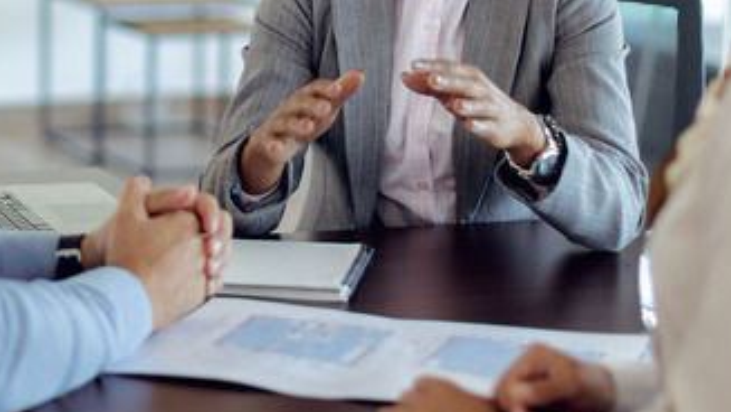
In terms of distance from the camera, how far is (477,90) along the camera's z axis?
1860mm

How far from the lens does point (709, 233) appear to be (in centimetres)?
114

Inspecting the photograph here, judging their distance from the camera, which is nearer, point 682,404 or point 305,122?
point 682,404

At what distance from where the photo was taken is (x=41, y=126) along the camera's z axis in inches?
267

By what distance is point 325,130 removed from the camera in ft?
6.87

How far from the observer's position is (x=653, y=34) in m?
2.64

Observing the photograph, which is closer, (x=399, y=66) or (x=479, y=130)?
(x=479, y=130)

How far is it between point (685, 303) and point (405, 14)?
113 centimetres

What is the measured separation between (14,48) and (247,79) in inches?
187

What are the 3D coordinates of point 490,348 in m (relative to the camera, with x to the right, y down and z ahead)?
(0.11, 0.12, 1.53)

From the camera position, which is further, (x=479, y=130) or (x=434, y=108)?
(x=434, y=108)

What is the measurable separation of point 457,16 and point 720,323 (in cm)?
119

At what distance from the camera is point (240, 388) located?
140cm

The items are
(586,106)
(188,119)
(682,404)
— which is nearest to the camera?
(682,404)

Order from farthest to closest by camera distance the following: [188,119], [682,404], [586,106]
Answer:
[188,119], [586,106], [682,404]

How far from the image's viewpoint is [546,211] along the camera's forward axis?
1.95m

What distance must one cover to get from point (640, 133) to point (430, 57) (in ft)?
1.91

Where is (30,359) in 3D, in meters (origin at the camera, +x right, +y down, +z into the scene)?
(-0.26, 0.12, 1.33)

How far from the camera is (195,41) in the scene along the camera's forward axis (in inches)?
268

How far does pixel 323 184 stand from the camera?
2.28 meters

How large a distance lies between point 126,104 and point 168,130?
0.39 m

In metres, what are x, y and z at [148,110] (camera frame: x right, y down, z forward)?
(-0.76, -0.33, 5.90)

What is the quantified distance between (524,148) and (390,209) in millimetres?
336
